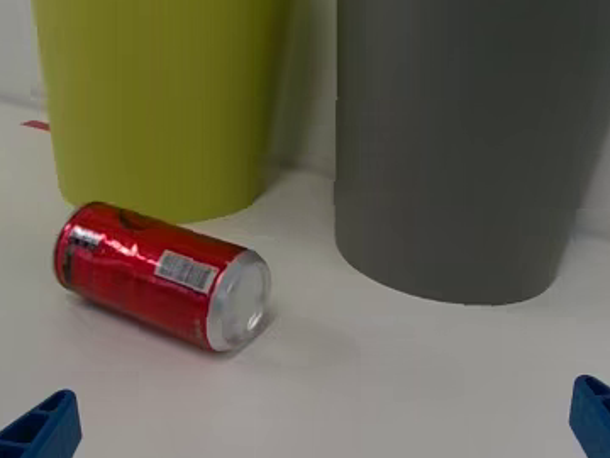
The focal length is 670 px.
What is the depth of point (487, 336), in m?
0.376
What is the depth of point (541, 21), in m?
0.329
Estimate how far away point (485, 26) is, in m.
0.333
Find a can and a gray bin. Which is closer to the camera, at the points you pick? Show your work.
Can: at (209, 294), depth ≈ 30.8 cm
Gray bin: at (476, 78), depth ≈ 34.7 cm
Compare the depths: 30.8 < 34.7
Answer: can
